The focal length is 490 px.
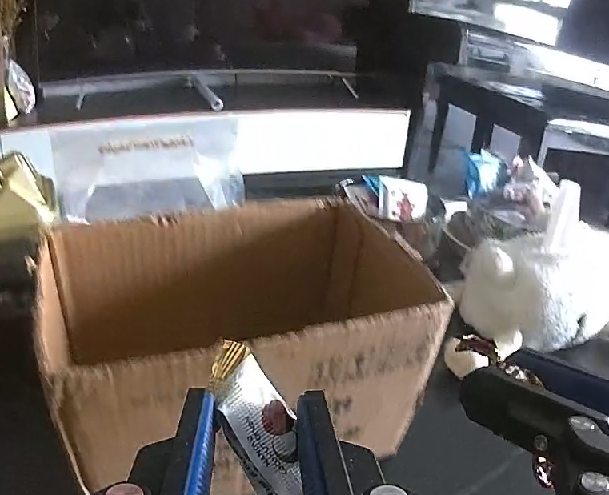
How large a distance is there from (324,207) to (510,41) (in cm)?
145.0

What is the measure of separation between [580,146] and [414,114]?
2.379 feet

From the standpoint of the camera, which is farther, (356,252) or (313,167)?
(313,167)

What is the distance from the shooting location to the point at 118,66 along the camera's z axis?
4.824 ft

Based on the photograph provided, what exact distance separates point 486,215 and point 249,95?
1116mm

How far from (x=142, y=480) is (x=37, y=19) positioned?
163.6cm

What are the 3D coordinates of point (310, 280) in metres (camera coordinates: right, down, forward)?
(0.006, 0.028, 0.420)

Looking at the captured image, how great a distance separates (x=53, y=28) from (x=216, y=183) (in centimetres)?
122.4

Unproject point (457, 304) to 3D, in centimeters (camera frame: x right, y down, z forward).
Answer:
(17.8, 6.4, 54.8)

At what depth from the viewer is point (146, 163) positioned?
1.622 ft

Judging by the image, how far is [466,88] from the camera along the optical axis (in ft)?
6.478

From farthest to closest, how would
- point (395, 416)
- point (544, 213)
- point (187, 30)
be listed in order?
point (187, 30) > point (544, 213) > point (395, 416)

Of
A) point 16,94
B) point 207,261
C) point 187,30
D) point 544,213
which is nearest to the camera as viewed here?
point 207,261

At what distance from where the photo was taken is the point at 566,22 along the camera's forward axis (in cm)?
186.6

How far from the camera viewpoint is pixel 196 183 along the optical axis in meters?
0.526

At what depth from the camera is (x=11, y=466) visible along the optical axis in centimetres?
29.4

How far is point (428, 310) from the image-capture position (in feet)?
0.900

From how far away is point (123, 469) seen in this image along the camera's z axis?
245 millimetres

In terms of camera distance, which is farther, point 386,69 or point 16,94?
point 386,69

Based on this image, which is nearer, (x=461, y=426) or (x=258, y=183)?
(x=461, y=426)

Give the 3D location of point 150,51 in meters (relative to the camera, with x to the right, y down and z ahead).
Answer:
(-0.496, -0.661, 1.493)

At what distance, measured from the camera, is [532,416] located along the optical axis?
0.123m

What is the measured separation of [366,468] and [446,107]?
2.285m
